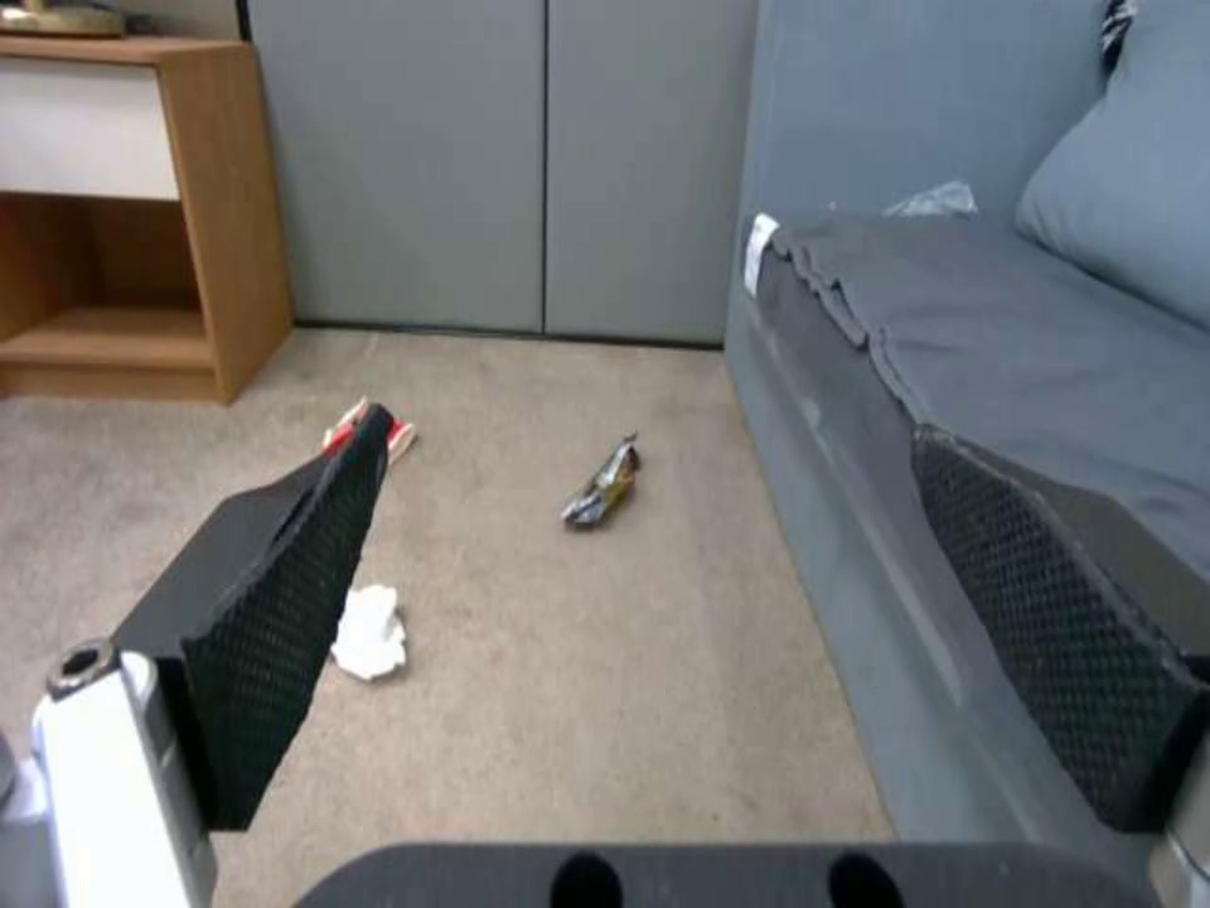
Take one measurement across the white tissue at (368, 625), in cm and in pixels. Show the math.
Actual size ≈ 9.7 cm
Opposite edges: (368, 587), (368, 680)
Size in the image = 680 - 587 = 93 px
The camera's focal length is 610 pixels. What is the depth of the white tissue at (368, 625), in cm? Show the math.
Distance from the camera = focal length × actual size / size in the image = 610 × 9.7 / 93 = 63.6 cm
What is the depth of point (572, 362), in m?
1.283
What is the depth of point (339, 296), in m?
1.330
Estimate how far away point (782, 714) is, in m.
0.641
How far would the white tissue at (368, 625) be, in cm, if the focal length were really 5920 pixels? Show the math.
Distance from the camera = focal length × actual size / size in the image = 5920 × 9.7 / 93 = 617.5 cm
